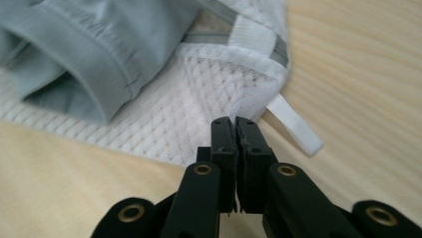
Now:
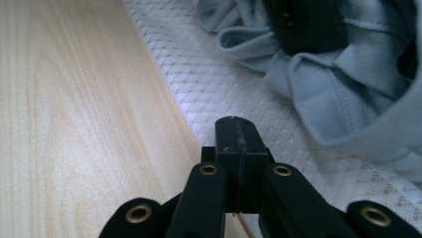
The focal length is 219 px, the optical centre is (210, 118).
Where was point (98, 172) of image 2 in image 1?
out of view
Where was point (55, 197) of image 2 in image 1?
out of view
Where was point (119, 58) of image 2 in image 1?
out of view
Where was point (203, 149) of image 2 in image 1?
on the gripper
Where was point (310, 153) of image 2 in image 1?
[23, 131]
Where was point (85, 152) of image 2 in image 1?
out of view
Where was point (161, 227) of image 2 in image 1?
on the gripper
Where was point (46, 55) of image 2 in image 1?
out of view
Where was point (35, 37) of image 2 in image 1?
out of view
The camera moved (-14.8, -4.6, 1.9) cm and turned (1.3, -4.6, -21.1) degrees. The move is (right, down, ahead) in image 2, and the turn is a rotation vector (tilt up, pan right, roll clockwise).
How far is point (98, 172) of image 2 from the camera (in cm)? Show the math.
Same point in image 1: out of view, so can't triangulate
Depth by eye ≈ 10.6 cm
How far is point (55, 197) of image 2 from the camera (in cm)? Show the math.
Same point in image 1: out of view, so can't triangulate
Depth by eye ≈ 10.1 cm
